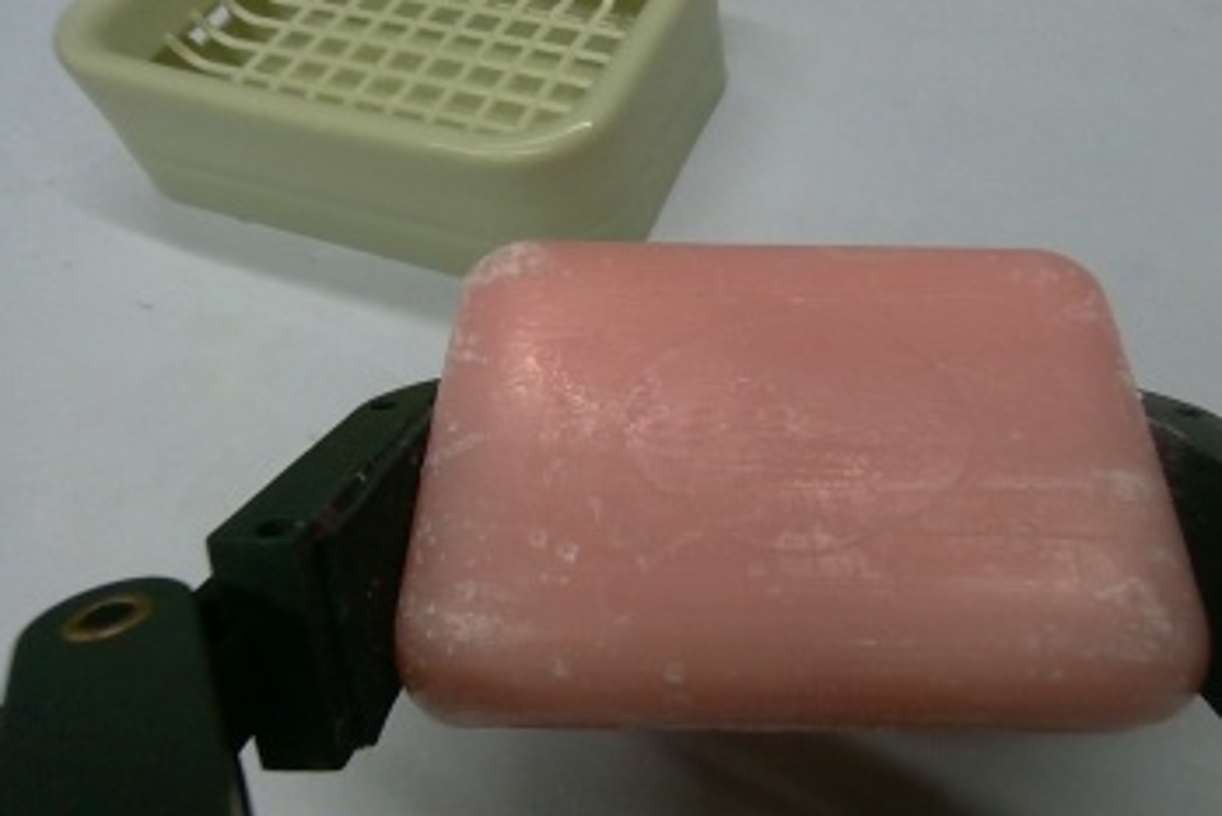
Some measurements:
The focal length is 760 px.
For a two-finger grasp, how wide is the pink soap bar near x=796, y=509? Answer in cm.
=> 4.9 centimeters
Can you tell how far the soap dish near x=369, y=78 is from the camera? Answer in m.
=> 0.162 meters
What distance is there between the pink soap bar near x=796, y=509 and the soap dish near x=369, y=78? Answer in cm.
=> 14.6 centimeters
